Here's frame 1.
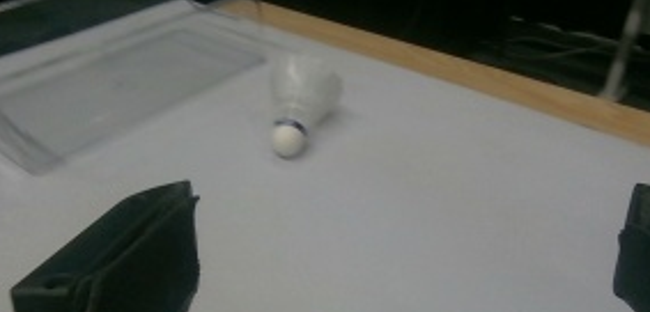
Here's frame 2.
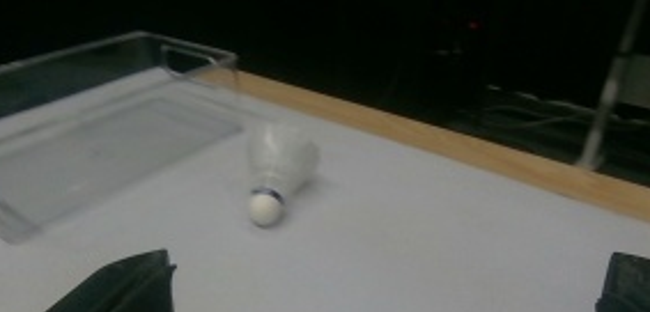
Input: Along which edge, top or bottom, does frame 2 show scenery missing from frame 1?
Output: top
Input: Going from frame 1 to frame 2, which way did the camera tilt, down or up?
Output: up
